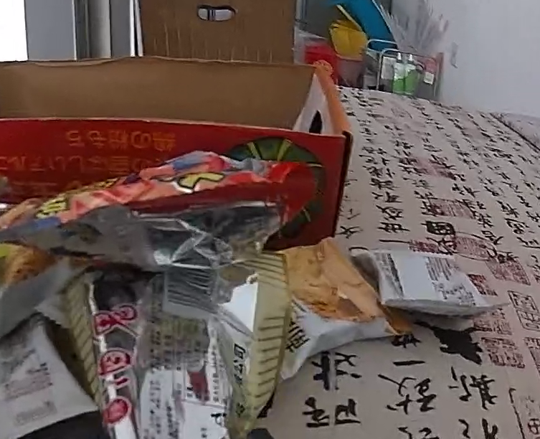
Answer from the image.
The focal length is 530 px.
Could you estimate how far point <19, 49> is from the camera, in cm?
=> Estimated at 261.9cm.
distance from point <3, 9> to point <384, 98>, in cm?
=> Looks like 257.7cm.
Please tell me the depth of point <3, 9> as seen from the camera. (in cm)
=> 251.6cm, roughly.
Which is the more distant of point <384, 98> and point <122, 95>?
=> Point <384, 98>, it's more distant.
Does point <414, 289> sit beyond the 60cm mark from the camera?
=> No.
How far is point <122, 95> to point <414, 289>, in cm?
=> I'd say 34.9cm.
